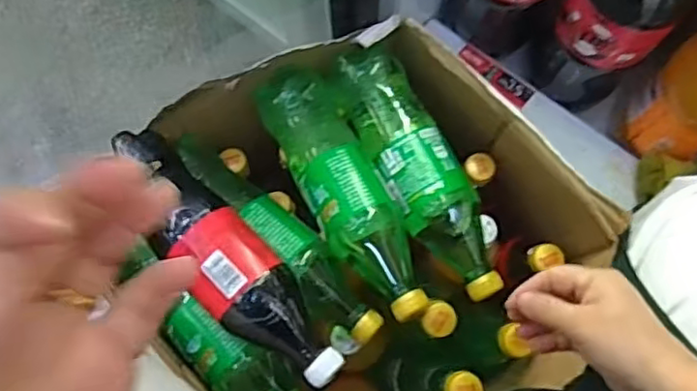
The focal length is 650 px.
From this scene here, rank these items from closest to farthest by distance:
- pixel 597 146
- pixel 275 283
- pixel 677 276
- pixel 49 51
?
pixel 677 276 < pixel 275 283 < pixel 597 146 < pixel 49 51

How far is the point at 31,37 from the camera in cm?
95.0

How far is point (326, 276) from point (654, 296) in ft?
0.84

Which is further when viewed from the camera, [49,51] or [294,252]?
[49,51]

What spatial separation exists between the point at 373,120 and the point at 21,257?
43.6 centimetres

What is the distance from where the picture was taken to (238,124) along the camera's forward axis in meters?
0.62

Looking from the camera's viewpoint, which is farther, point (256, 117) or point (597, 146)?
point (597, 146)

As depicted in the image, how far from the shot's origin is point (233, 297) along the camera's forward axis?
487mm

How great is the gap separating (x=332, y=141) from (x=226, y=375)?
0.22 meters

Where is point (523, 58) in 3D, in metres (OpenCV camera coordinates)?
(0.208, -0.163, 0.770)

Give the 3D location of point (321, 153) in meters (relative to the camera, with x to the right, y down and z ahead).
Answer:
(-0.023, -0.037, 0.564)

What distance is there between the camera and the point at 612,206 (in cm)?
53.5

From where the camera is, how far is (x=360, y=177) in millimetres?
564

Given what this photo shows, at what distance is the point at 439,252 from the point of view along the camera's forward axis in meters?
0.58

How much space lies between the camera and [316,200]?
55.9cm

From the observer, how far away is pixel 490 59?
0.76 meters

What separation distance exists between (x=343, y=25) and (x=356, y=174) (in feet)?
0.46

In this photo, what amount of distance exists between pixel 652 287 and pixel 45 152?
2.223ft

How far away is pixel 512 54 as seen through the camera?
30.41 inches

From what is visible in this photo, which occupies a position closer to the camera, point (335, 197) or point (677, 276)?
point (677, 276)

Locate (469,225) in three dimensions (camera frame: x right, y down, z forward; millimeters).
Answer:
(105, 26, 560)

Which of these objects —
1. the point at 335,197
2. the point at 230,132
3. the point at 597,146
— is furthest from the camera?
the point at 597,146

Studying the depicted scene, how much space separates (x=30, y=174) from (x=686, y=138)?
721mm
